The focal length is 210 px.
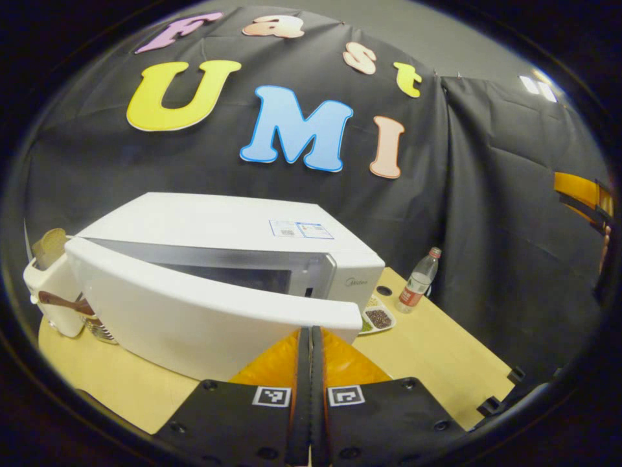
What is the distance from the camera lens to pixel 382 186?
33.08 inches

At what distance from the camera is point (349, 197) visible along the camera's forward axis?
2.638 feet

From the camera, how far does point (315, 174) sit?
715 mm

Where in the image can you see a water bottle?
[420,279]

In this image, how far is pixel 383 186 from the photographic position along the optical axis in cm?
84.3

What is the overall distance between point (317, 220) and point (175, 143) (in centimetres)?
49.9

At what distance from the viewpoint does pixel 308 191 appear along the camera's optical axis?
72.9 centimetres

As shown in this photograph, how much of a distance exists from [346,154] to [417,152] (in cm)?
41.3

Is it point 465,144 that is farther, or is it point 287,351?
point 465,144

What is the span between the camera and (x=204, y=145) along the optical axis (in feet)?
1.684

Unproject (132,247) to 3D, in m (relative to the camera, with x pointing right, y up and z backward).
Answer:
(-0.215, -0.017, -0.180)

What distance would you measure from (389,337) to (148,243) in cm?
55.5

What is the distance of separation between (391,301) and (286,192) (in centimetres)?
54.3

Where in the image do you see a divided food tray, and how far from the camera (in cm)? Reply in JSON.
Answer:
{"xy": [377, 317], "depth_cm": 51.2}

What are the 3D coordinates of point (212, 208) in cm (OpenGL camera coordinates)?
(-18.1, 5.3, -34.7)

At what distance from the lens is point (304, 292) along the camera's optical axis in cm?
28.9

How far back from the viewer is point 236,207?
382mm

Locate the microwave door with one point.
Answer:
(206, 311)

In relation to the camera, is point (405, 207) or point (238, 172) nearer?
point (238, 172)

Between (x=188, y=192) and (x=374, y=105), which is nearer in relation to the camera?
(x=188, y=192)

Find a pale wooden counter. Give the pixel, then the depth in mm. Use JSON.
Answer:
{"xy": [433, 350], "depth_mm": 395}
